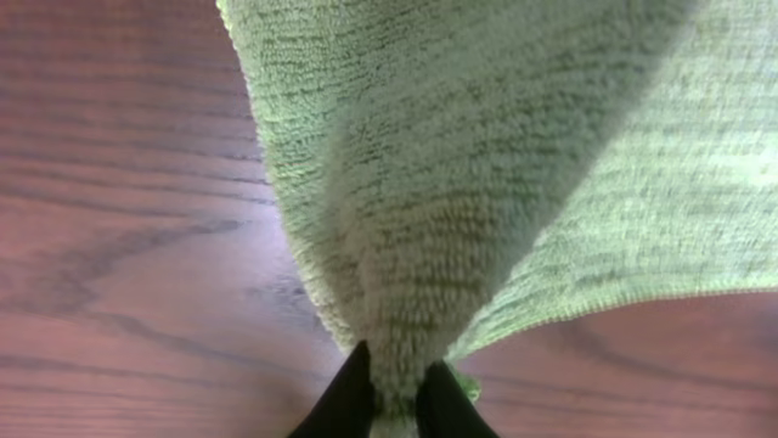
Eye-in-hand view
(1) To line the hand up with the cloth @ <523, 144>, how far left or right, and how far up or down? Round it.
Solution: 4 cm right, 4 cm up
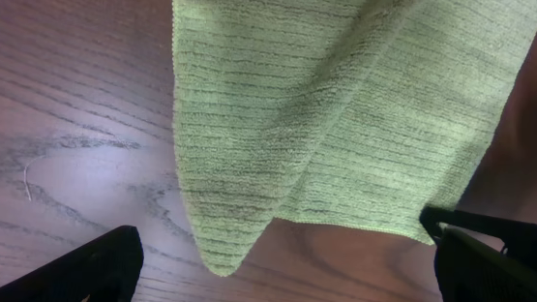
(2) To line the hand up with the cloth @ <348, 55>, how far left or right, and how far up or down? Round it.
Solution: 4 cm right, 2 cm up
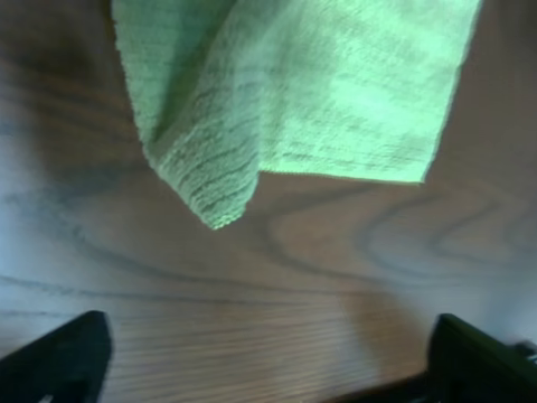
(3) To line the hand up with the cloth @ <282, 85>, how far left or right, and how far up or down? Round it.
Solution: 1 cm right, 4 cm up
